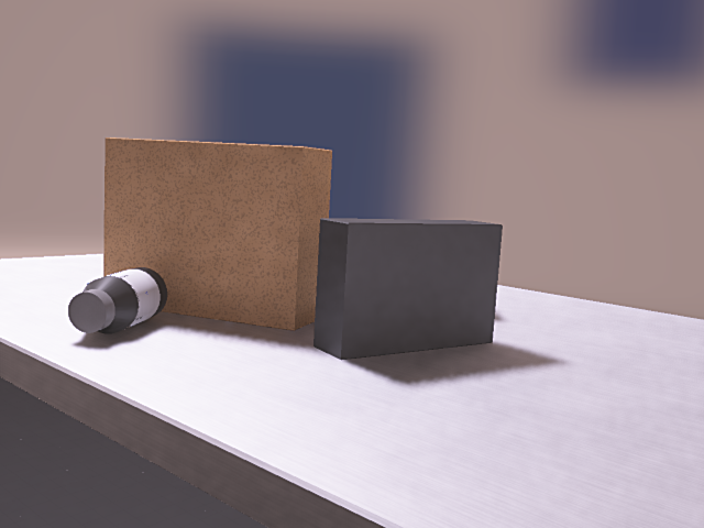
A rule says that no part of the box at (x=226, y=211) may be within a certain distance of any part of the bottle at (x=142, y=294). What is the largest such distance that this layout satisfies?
2.5 centimetres
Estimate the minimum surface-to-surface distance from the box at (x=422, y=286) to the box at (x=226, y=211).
5.2 centimetres
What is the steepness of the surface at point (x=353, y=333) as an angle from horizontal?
90 degrees
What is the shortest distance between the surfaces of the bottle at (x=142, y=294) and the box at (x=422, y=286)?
13.5 centimetres
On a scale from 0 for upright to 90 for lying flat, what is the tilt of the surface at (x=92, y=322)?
0 degrees
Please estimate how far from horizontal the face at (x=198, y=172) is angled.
90 degrees
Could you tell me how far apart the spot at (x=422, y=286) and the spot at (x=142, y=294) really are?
21.6 centimetres
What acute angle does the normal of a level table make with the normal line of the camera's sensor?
83 degrees
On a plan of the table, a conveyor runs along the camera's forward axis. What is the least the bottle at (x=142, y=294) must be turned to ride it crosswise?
81 degrees
